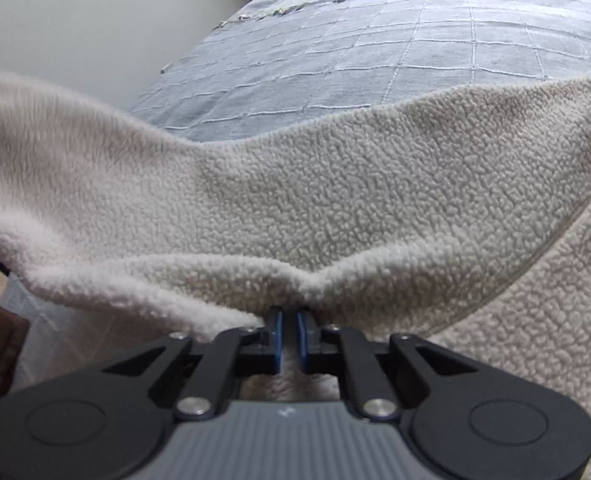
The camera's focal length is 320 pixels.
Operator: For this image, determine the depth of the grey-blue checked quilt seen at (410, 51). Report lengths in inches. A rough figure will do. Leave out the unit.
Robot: 9
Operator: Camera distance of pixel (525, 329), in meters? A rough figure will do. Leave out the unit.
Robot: 0.08
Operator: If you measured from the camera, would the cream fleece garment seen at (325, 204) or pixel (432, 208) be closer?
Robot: pixel (432, 208)
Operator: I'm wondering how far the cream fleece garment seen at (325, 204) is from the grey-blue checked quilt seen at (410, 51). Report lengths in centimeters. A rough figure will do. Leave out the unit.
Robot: 18
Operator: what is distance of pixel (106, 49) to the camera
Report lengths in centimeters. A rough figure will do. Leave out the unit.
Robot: 92
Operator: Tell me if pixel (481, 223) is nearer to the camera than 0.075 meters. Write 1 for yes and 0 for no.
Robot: 0
